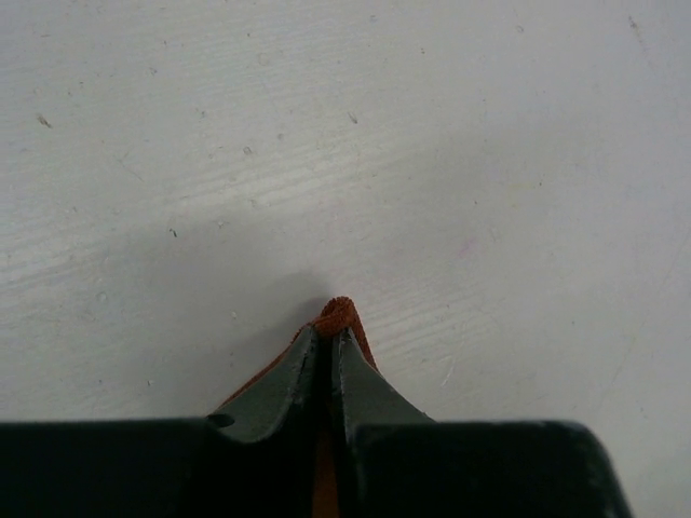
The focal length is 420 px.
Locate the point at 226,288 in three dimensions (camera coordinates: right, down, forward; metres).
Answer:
(-0.047, 0.010, 0.157)

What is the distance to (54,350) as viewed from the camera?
0.142m

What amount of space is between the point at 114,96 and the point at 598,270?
8.71 inches

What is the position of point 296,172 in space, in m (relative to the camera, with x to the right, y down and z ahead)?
(-0.022, -0.035, 0.162)

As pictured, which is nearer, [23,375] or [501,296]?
[23,375]

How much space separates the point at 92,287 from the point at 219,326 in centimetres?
4.5

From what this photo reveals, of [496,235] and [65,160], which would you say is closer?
[65,160]

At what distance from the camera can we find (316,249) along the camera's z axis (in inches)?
6.53

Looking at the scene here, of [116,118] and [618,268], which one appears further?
[618,268]

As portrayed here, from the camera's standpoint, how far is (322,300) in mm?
168

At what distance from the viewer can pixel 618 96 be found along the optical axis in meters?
0.203

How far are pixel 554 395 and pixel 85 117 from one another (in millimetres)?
229

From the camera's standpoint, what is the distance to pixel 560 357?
203 mm

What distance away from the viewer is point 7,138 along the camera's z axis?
13.5 centimetres

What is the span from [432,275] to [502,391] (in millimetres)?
66

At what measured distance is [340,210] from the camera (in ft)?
0.550

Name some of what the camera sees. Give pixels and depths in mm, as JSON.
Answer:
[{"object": "brown towel", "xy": [338, 313], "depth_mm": 159}]

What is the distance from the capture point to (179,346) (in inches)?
6.05
